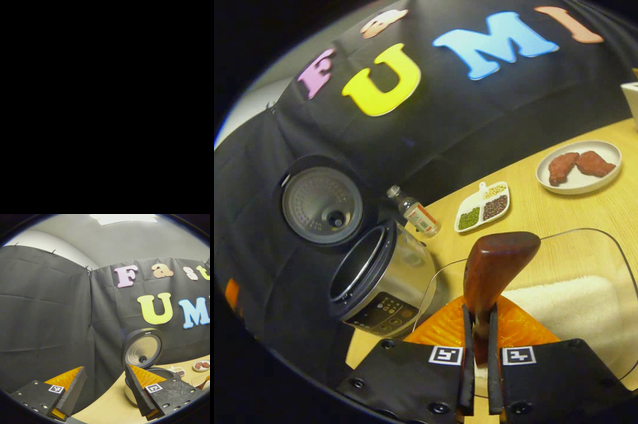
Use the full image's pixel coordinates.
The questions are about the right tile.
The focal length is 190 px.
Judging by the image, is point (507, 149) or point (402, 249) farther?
point (507, 149)

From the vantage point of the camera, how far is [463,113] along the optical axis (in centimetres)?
56.8

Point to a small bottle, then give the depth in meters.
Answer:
[416, 217], 0.538 meters

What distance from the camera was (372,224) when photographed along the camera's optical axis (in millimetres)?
434

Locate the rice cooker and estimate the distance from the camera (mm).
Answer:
[377,283], 248 mm

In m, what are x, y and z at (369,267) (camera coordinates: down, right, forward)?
(0.091, -0.091, 0.270)

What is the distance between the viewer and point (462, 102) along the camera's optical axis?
54.3cm

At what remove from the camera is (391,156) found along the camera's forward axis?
74.0cm

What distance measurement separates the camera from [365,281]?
250mm

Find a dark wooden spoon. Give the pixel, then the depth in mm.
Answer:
[495, 265], 76 mm

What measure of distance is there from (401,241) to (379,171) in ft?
1.859

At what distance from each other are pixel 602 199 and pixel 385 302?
408 millimetres

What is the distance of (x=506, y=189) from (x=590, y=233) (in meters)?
0.278

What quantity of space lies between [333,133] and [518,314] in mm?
959

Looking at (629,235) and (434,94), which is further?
(434,94)

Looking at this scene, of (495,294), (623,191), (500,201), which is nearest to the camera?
(495,294)

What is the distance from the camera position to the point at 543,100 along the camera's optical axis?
0.438m

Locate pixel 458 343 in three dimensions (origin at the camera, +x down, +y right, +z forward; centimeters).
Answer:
(7.4, 1.0, 7.2)

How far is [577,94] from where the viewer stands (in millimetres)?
364

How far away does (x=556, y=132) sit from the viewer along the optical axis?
48.9cm
